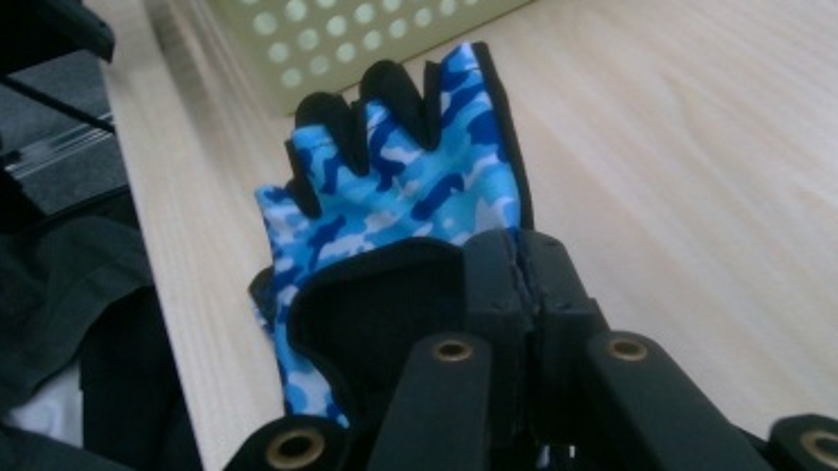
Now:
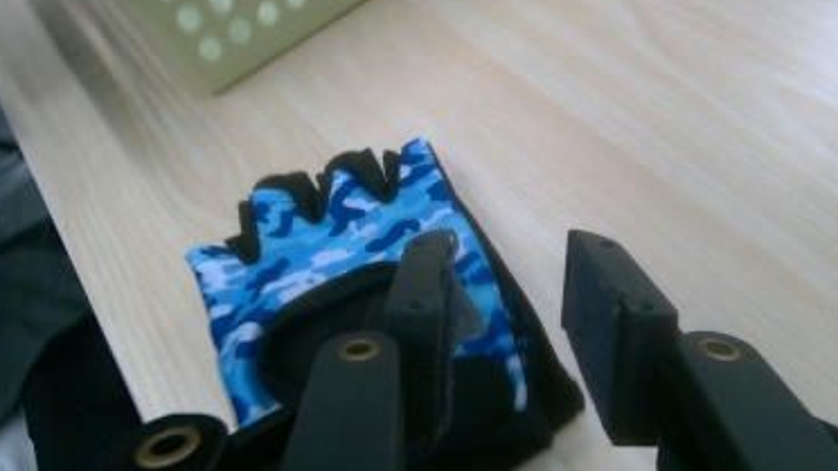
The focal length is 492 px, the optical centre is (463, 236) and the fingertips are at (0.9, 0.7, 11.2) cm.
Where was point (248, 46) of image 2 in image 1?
[324, 78]
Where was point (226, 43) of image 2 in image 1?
[305, 73]
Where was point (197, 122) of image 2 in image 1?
[269, 137]
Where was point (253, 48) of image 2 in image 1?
[327, 81]
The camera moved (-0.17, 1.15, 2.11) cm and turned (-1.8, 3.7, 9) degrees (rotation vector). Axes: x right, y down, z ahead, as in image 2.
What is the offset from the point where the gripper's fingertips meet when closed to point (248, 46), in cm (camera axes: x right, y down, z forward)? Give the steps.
Match in image 1: (324, 78)
Lens distortion: small
Without the rotation = (324, 78) rotated by (1.8, -3.7, -9) degrees = (262, 84)
Disparity in y = 84 − 46 = 38 px
Pixels from centre = 84 − 236 = -152 px
Depth = (focal length × move down − pixels from centre × move ahead) ÷ disparity = (492 × 1.15 − (-152) × 2.11) ÷ 38 = (565.8 − (-320.72)) ÷ 38 = 886.52 ÷ 38 = 23.3 cm
Right of the camera = (x − centre x) × depth ÷ focal length = (248 − 463) × 23.3 ÷ 492 = -10.2 cm
Down from the camera = (y − centre y) × depth ÷ focal length = (46 − 236) × 23.3 ÷ 492 = -9.0 cm
From the fingertips = (right, down, depth) − fingertips = (-10.2, -9.0, 23.3) − (0.9, 0.7, 11.2) = (-11.1, -9.7, 12.1) cm
Between the fingers? no
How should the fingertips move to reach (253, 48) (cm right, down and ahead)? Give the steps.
Match in image 1: (327, 81)
Lens distortion: small
Without the rotation = (327, 81) rotated by (1.8, -3.7, -9) degrees = (266, 87)
Disparity in y = 87 − 48 = 39 px
Pixels from centre = 87 − 236 = -149 px
Depth = (focal length × move down − pixels from centre × move ahead) ÷ disparity = (492 × 1.15 − (-149) × 2.11) ÷ 39 = (565.8 − (-314.39)) ÷ 39 = 880.19 ÷ 39 = 22.6 cm
Right of the camera = (x − centre x) × depth ÷ focal length = (253 − 463) × 22.6 ÷ 492 = -9.6 cm
Down from the camera = (y − centre y) × depth ÷ focal length = (48 − 236) × 22.6 ÷ 492 = -8.6 cm
From the fingertips = (right, down, depth) − fingertips = (-9.6, -8.6, 22.6) − (0.9, 0.7, 11.2) = (-10.5, -9.3, 11.4) cm
Between the fingers? no
